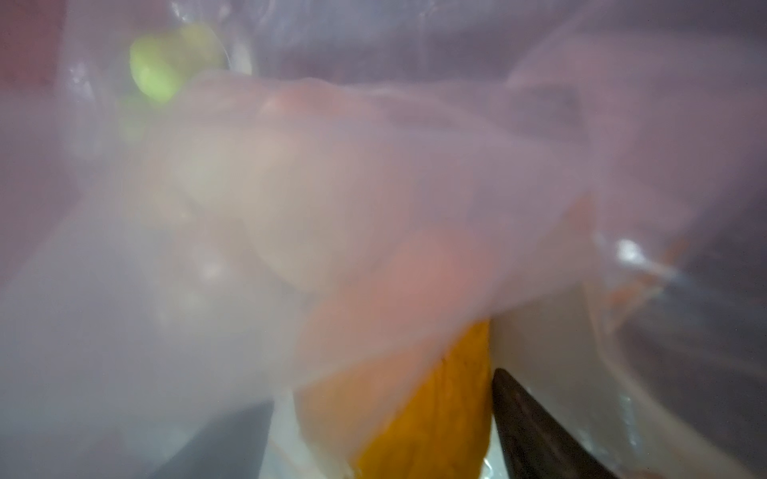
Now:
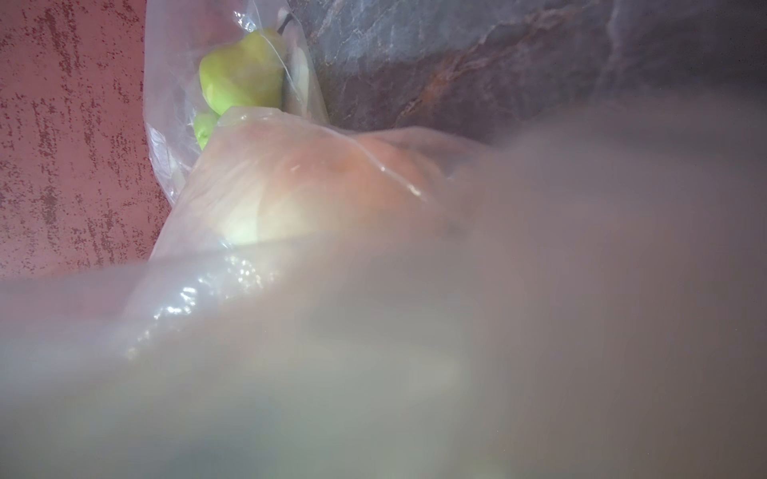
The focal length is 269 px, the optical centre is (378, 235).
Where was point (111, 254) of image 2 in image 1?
out of view
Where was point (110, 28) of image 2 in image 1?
out of view
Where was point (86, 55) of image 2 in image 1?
out of view
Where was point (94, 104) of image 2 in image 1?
out of view
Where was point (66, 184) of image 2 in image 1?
out of view
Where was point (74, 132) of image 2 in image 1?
out of view
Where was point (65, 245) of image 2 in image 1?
out of view
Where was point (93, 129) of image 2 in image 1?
out of view
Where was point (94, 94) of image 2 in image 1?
out of view
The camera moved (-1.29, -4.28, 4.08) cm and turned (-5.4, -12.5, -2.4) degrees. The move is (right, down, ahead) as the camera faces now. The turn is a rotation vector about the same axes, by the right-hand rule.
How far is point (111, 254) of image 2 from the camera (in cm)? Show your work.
Same point in image 1: out of view, so can't triangulate
Depth ≈ 41.3 cm
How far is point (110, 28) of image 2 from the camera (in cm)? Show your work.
Same point in image 1: out of view, so can't triangulate
Depth ≈ 36.1 cm
